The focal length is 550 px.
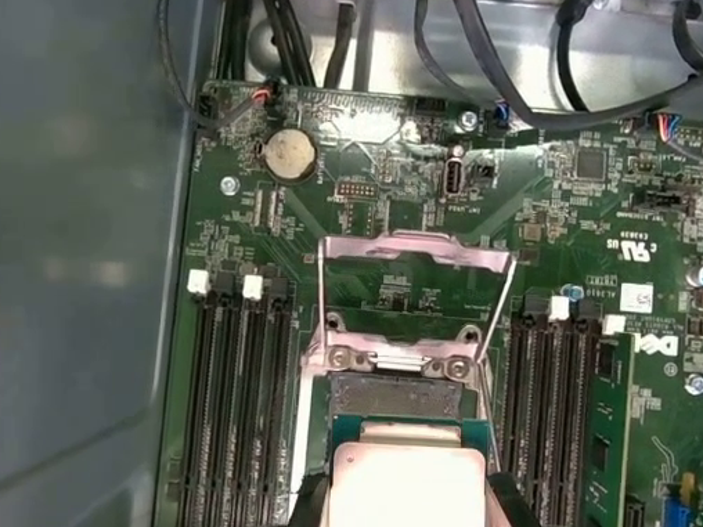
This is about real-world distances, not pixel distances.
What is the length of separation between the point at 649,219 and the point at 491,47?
0.339 feet

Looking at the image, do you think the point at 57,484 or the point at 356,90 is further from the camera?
the point at 356,90

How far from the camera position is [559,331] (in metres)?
0.21

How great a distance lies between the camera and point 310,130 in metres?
0.23

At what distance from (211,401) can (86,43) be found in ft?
0.44

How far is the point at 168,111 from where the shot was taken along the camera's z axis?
204 mm

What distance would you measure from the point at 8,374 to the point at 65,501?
5.1 centimetres

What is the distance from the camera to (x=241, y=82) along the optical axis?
228 mm

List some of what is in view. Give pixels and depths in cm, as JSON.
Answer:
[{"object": "socket", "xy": [392, 392], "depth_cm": 20.6}, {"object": "cpu", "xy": [397, 511], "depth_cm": 14.8}]

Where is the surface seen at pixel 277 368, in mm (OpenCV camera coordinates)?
(-29, 41, 217)

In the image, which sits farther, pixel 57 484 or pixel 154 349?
pixel 154 349

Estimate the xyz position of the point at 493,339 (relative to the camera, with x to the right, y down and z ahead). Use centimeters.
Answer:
(5.7, 3.0, 21.6)

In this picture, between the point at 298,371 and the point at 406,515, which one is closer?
the point at 406,515

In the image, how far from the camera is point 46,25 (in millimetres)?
129

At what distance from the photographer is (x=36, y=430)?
0.459 ft

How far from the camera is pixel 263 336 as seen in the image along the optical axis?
217 millimetres

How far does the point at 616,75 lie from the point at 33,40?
0.22 m

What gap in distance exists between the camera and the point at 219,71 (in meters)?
0.24
